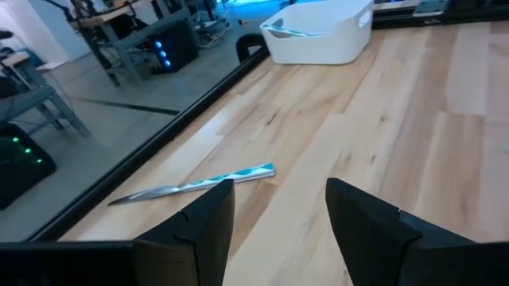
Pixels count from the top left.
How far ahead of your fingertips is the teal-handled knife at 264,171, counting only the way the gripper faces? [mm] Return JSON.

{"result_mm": 186}

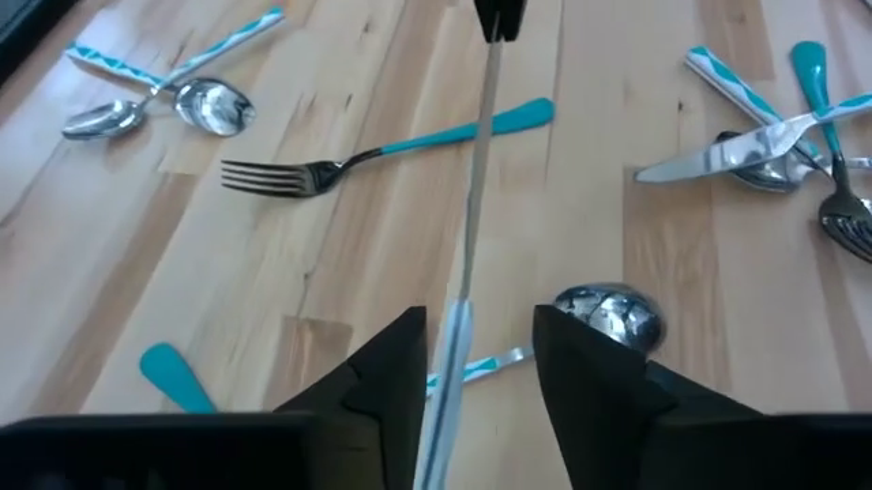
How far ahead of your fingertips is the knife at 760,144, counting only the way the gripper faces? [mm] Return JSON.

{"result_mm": 137}

